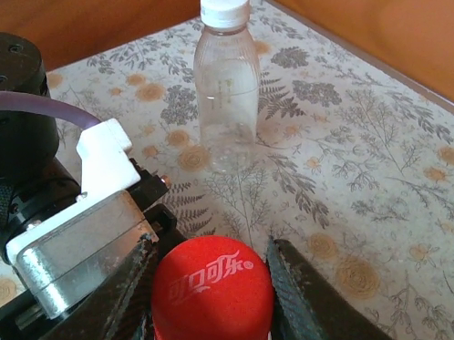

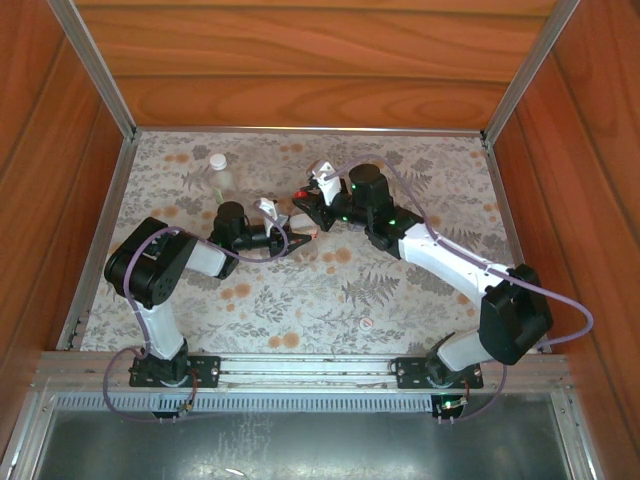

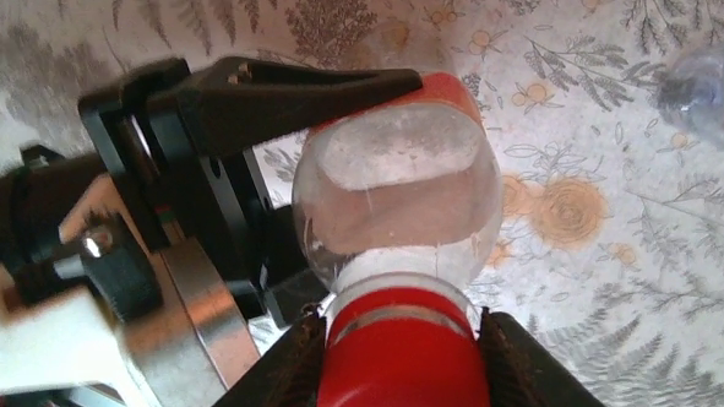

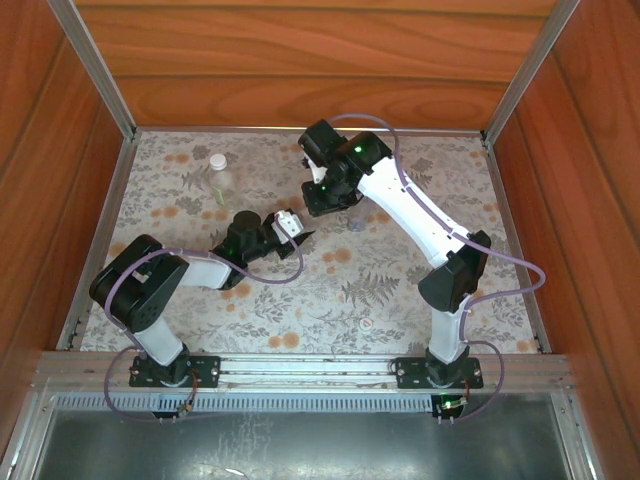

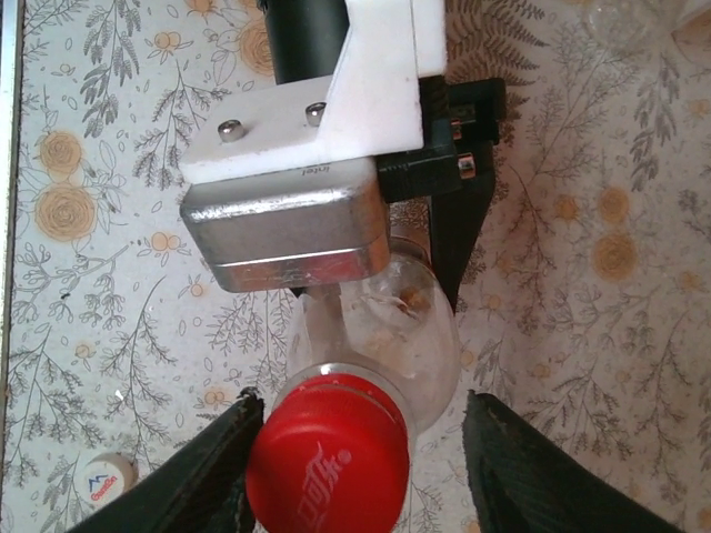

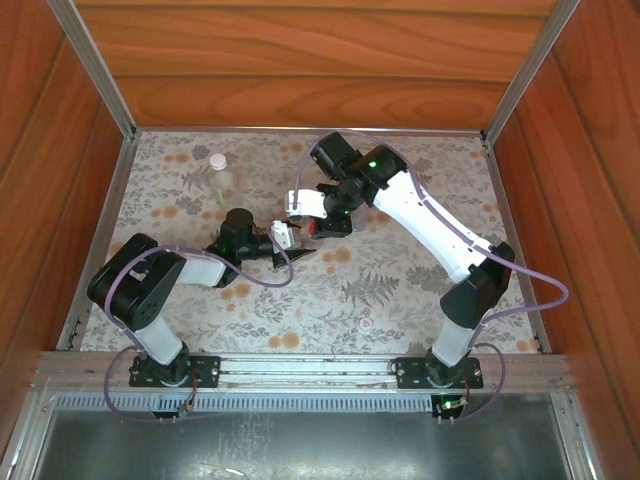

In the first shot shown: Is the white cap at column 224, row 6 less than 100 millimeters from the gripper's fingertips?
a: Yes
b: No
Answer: b
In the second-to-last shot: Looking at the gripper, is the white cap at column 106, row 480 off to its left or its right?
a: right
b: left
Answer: b
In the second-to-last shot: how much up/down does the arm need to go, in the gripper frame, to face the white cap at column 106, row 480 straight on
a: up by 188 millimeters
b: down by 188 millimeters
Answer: b
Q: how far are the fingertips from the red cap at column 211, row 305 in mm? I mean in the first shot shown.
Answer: 19 millimeters
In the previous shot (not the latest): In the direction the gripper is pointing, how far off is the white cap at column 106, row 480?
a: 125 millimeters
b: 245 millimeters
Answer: a
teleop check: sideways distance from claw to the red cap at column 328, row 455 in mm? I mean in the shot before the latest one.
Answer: Left by 7 millimeters
